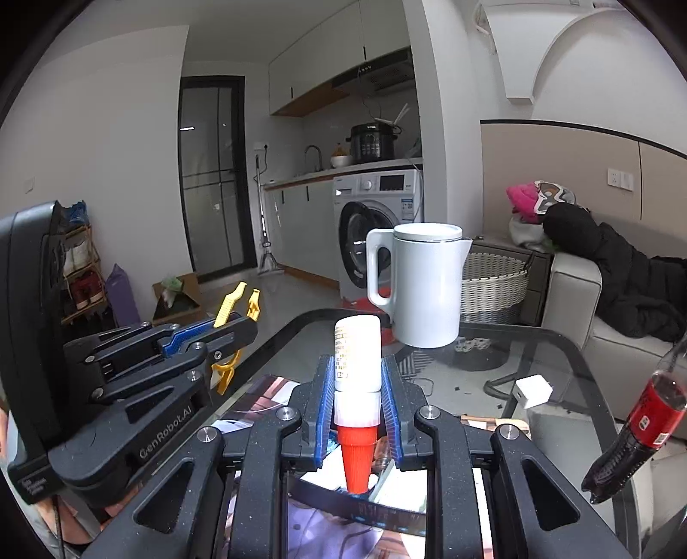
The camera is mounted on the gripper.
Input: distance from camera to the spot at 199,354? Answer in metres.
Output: 0.112 metres
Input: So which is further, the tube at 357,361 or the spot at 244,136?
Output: the spot at 244,136
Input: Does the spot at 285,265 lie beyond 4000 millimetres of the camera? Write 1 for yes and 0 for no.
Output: 0
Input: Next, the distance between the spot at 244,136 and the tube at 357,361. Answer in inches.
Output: 107.4 inches
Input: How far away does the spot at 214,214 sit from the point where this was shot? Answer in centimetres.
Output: 213.1 centimetres
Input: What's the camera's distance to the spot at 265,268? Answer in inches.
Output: 100.3 inches
